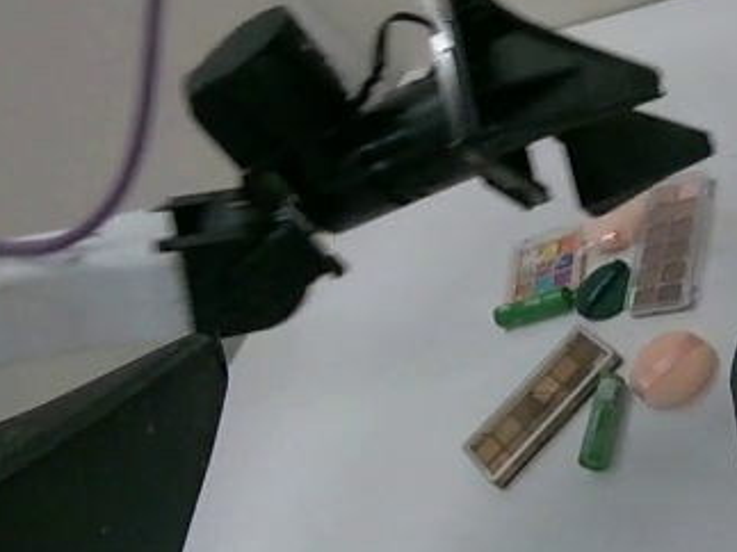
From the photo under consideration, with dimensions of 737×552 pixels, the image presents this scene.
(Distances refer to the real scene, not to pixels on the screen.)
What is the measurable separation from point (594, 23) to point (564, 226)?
0.316 meters

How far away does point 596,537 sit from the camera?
1.840 feet

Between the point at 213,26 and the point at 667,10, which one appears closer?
the point at 667,10

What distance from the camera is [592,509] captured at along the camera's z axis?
1.892 feet

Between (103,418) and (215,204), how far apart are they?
0.397m

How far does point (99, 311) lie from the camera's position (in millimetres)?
465

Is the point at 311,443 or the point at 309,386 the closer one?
the point at 311,443

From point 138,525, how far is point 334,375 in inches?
29.20

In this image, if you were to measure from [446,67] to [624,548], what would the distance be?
32.4 cm

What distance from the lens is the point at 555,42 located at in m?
0.379

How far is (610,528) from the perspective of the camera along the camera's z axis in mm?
558

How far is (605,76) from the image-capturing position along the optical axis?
0.366 meters

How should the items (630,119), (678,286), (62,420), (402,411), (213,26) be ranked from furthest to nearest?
(213,26) → (402,411) → (678,286) → (630,119) → (62,420)

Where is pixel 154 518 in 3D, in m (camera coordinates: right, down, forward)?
(-0.029, 0.033, 0.129)

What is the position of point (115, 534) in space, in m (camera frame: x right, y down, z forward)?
(-0.031, 0.032, 0.117)

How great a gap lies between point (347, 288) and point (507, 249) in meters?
0.204

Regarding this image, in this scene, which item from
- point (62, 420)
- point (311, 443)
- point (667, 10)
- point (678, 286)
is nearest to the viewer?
point (62, 420)

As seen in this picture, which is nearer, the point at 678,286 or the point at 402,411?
the point at 678,286

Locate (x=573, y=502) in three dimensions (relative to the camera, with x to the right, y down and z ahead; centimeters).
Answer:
(13.7, 15.1, 58.8)

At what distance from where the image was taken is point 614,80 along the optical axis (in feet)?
1.189

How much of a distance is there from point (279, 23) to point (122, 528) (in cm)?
35.2

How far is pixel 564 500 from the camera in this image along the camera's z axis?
0.595 metres

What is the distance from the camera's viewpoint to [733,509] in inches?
19.93
